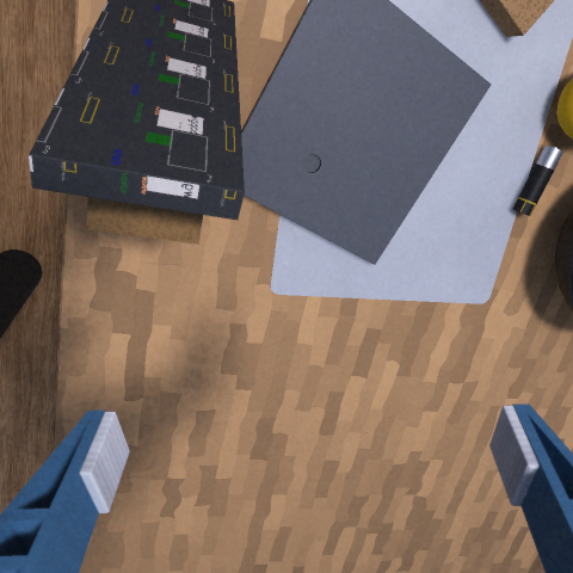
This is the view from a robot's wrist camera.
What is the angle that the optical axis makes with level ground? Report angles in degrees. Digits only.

64

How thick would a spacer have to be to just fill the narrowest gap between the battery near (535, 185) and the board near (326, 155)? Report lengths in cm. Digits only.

9

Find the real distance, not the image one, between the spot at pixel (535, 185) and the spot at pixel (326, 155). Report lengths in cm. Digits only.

21

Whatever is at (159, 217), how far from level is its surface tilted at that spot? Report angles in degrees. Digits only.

0

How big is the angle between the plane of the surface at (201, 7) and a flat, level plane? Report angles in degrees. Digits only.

67

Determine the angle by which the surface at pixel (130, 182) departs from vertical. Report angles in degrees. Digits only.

67

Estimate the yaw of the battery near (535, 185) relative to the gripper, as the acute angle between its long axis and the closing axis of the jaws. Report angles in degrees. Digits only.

68

